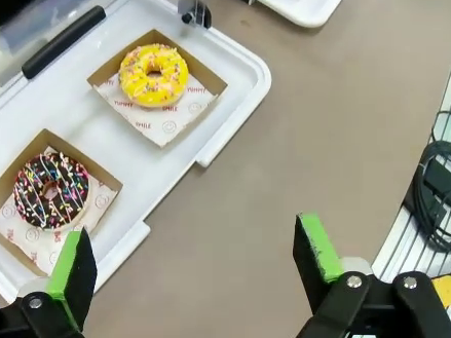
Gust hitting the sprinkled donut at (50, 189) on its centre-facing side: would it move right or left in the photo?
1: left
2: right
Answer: 1
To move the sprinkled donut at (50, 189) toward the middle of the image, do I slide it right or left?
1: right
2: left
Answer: 1
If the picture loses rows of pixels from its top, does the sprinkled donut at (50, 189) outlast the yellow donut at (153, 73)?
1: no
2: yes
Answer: 2
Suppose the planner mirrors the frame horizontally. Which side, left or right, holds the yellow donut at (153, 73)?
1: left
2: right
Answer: 2
